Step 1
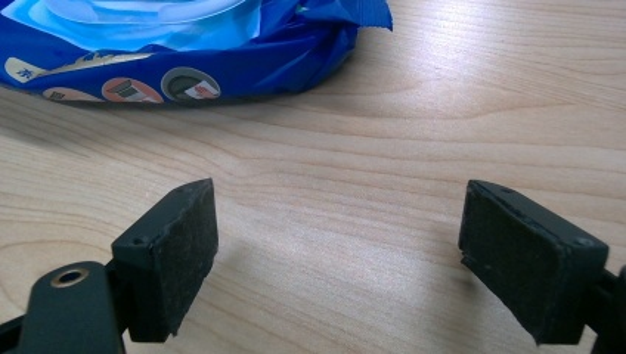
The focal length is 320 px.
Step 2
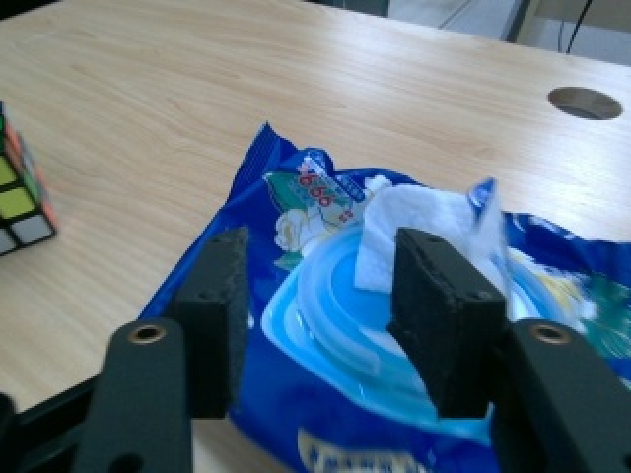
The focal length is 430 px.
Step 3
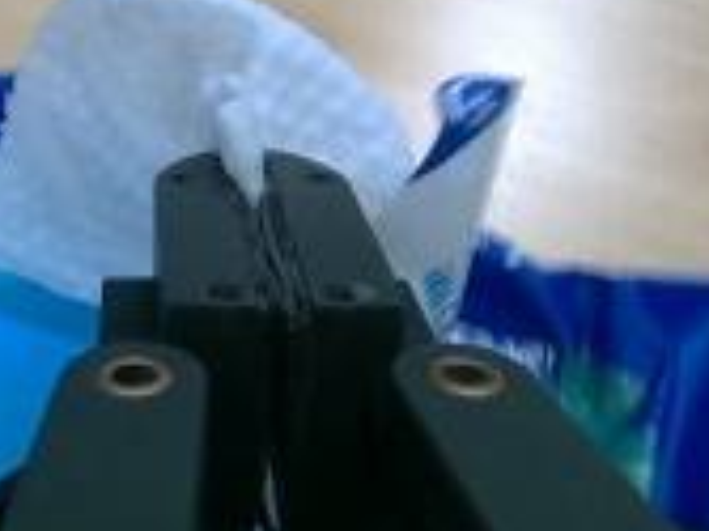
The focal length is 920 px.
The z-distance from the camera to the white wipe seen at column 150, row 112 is 117 mm.
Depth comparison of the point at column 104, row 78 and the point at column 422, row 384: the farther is the point at column 104, row 78.
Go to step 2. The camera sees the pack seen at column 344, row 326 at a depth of 159 mm.
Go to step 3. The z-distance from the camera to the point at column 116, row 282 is 87 mm.
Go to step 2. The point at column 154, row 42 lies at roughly 401 mm from the camera.
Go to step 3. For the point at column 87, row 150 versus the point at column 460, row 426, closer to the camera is the point at column 460, row 426.
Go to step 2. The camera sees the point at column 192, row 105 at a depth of 321 mm.
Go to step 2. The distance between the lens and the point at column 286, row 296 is 168 mm.
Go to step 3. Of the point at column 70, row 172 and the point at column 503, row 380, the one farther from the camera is the point at column 70, row 172.
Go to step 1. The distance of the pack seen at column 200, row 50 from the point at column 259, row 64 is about 23 mm.
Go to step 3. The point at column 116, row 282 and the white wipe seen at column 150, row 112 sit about 37 mm from each other.
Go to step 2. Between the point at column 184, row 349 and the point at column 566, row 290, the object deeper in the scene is the point at column 566, row 290.
